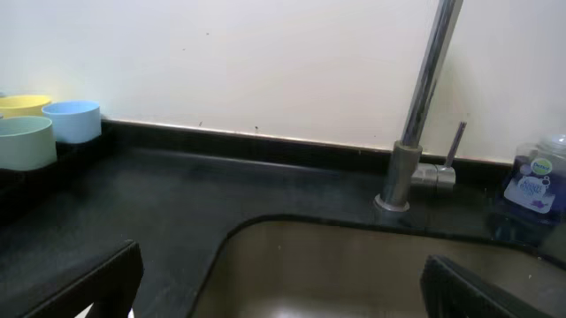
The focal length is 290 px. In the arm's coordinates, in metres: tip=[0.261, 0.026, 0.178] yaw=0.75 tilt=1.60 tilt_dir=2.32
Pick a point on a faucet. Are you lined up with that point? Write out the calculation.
Faucet: at (405, 167)
Where the gripper would land if lowered vertically: below the image
Offset right in the image ≈ 0.168 m
Offset up in the image ≈ 0.274 m
Image right, in the arm's axes = (cos(yaw), sin(yaw)) = (cos(0.75), sin(0.75)) = (0.732, 0.682)
Image up, in the arm's axes = (-sin(yaw), cos(yaw)) = (-0.682, 0.732)
Move = offset right * image right + offset up * image up = 0.168 * (0.732, 0.682) + 0.274 * (-0.682, 0.732) = (-0.064, 0.315) m
New position = tip + move = (0.261, 0.026) + (-0.064, 0.315) = (0.197, 0.341) m
Length of the move = sqrt((-0.064)^2 + 0.315^2) = 0.321 m
Lined up (within 0.02 m)? 0.321 >= 0.02, so no
